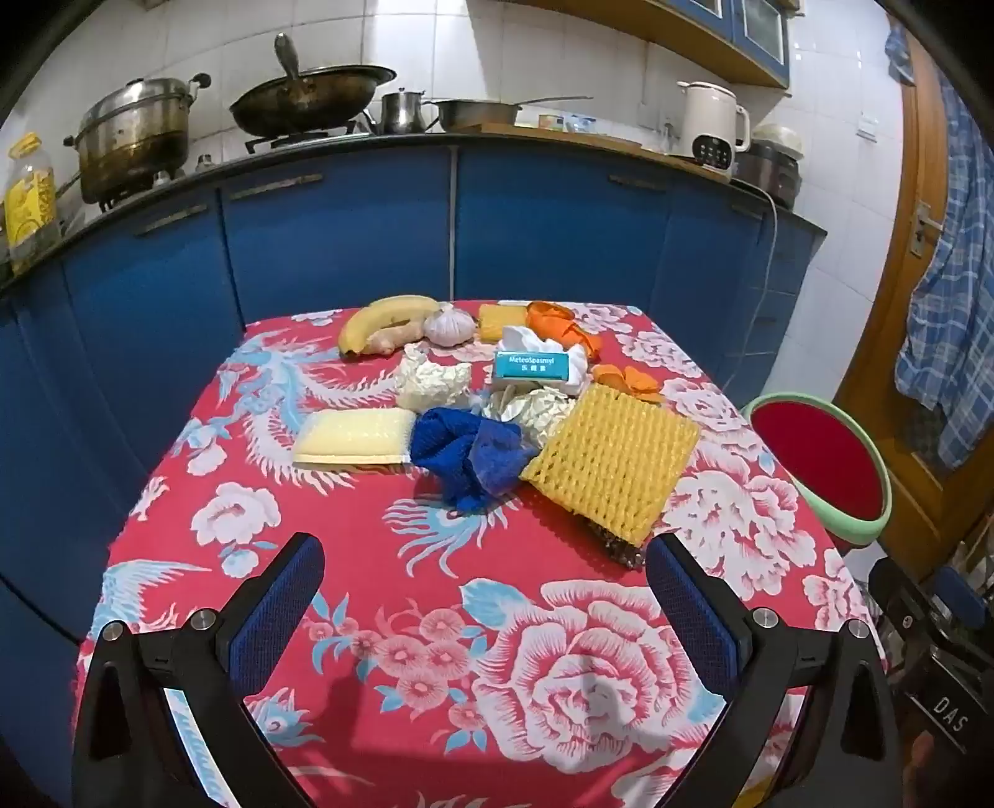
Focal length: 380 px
To set a block down between the banana and the yellow sponge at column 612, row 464 in the image, which side of the banana should it go on, left or right? Answer: Right
If a laser pointer held at the banana put its dot on the yellow sponge, in which direction across the image was it shining, left or right? Answer: Right
Using a heat-style depth colormap where near is light and far is dark, would the yellow sponge or the banana be the darker patch? Answer the banana or the yellow sponge. Answer: The banana
Moving the garlic bulb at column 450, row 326 and the yellow sponge only sideways so that one eclipses the other as seen from the camera, which does the eclipsing, the yellow sponge or the garlic bulb? Answer: The yellow sponge
